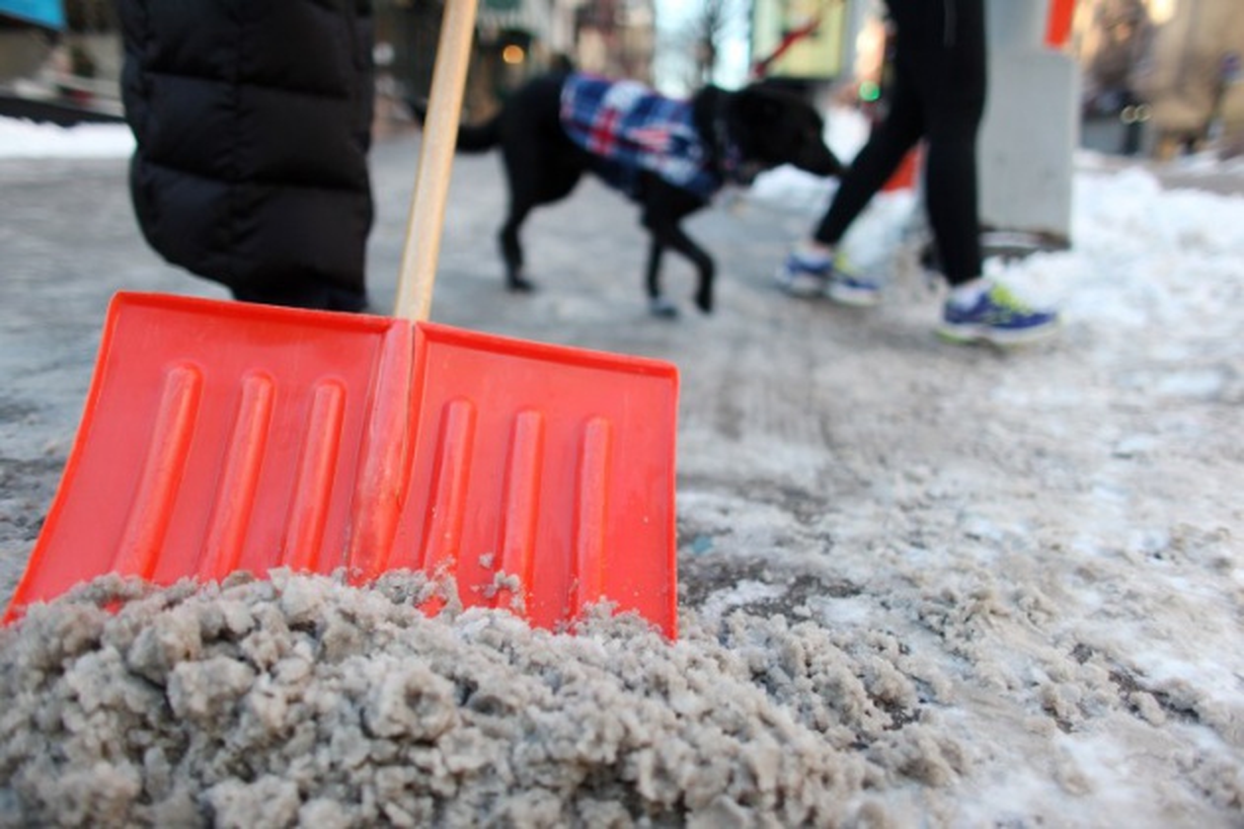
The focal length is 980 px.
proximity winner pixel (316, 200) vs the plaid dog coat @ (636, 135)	pixel (316, 200)
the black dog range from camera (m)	2.16
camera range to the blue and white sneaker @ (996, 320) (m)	2.00
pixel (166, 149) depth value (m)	1.36
